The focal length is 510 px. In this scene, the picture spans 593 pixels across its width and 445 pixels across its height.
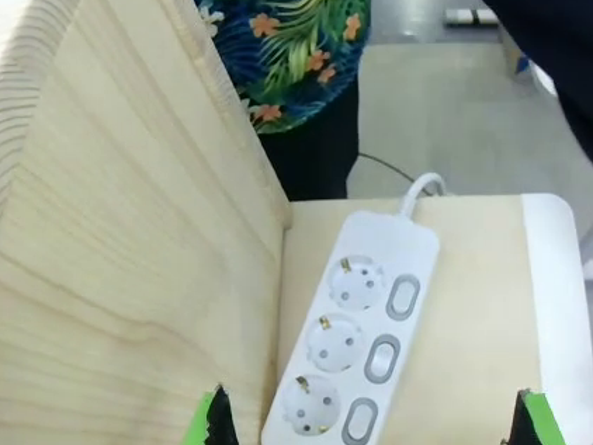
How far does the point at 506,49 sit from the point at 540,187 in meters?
0.516

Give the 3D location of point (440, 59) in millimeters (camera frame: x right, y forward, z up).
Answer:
(474, 1612, 559)

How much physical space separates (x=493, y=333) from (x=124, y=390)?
0.848 ft

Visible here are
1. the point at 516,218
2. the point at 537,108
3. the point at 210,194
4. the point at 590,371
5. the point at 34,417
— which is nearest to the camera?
the point at 34,417

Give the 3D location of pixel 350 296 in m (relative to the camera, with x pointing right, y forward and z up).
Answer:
(0.035, 0.325, -0.048)

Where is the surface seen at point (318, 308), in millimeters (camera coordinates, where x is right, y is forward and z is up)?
(14, 329, -56)

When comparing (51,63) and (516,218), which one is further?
(516,218)

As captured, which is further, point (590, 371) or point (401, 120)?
point (401, 120)

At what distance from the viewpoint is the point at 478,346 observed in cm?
32.5

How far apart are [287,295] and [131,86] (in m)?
0.230

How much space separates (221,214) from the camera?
10.15 inches

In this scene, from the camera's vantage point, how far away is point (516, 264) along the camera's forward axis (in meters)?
0.343

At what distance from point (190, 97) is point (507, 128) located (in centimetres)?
143.0

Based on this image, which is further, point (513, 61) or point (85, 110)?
point (513, 61)

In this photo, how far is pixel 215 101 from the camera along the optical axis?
0.251m

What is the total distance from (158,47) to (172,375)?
130 mm

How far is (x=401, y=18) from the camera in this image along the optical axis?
1.726 meters

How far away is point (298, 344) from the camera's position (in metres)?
0.324

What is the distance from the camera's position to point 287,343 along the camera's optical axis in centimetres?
35.2

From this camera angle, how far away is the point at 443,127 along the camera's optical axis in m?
1.496

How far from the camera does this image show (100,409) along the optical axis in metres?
0.143

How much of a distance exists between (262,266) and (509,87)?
146.0 centimetres

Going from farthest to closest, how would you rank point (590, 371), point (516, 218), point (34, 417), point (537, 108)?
point (537, 108)
point (516, 218)
point (590, 371)
point (34, 417)
